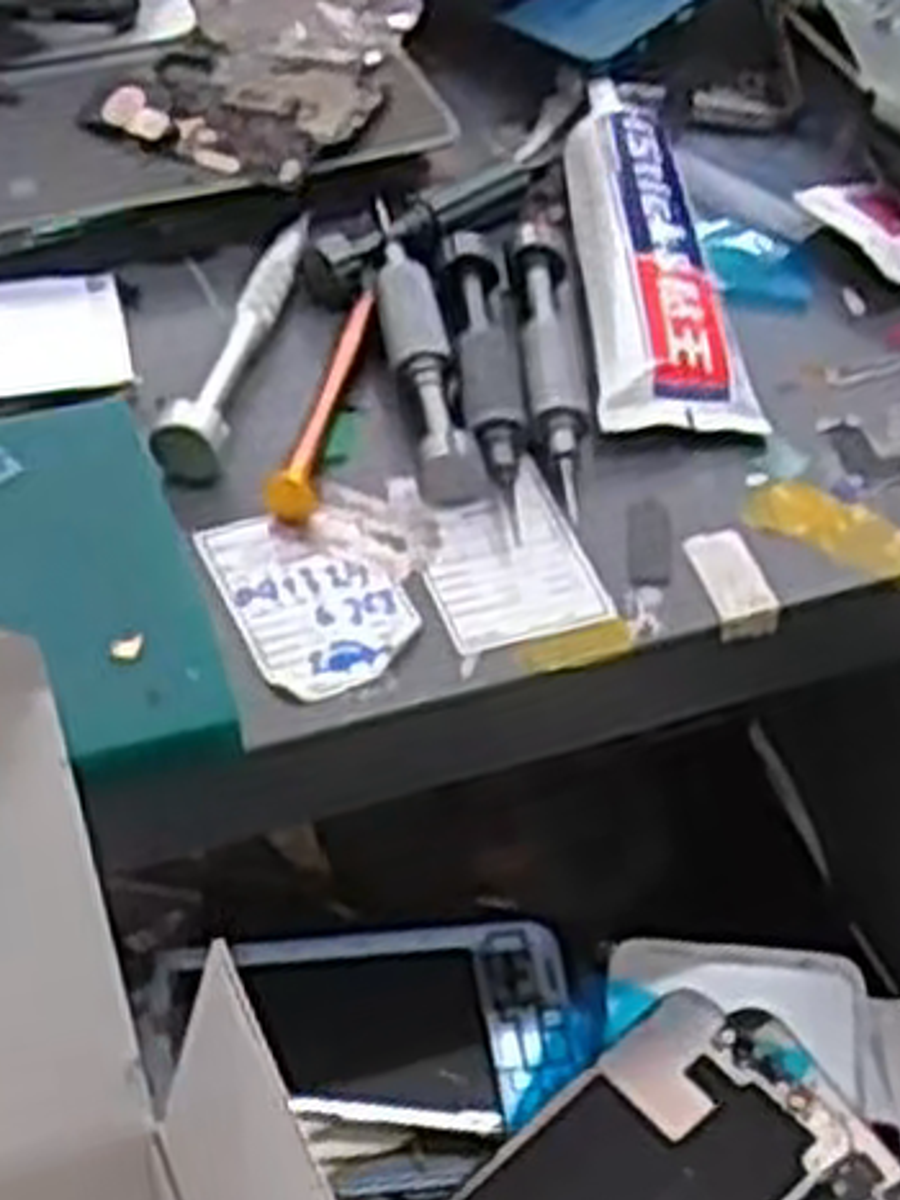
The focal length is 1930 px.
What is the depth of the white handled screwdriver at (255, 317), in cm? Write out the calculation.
Edges: (301, 215), (192, 486)
Real size across the view ≈ 7.6 cm
Size in the image = √((301 - 192)² + (486 - 215)²) = 292 px
Depth = focal length × real size / size in the image = 1930 × 7.6 / 292 = 50.2 cm
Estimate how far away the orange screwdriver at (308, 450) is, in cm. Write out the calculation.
Edges: (365, 290), (291, 529)
Real size across the view ≈ 6.3 cm
Size in the image = √((365 - 291)² + (529 - 290)²) = 250 px
Depth = focal length × real size / size in the image = 1930 × 6.3 / 250 = 48.6 cm
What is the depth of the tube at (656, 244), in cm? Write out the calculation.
Edges: (589, 86), (713, 435)
Real size across the view ≈ 10.1 cm
Size in the image = √((713 - 589)² + (435 - 86)²) = 370 px
Depth = focal length × real size / size in the image = 1930 × 10.1 / 370 = 52.7 cm
